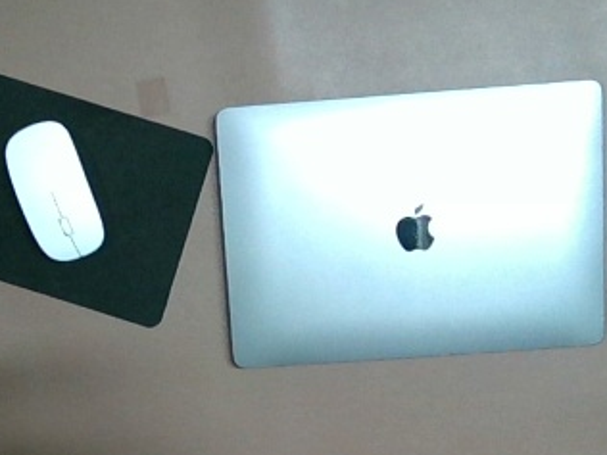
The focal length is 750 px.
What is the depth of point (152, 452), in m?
0.639
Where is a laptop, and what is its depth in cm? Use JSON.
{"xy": [427, 223], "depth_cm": 59.6}
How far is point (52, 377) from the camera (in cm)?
63.6
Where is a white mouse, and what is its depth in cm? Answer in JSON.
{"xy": [60, 212], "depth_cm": 59.6}
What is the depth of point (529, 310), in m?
0.601
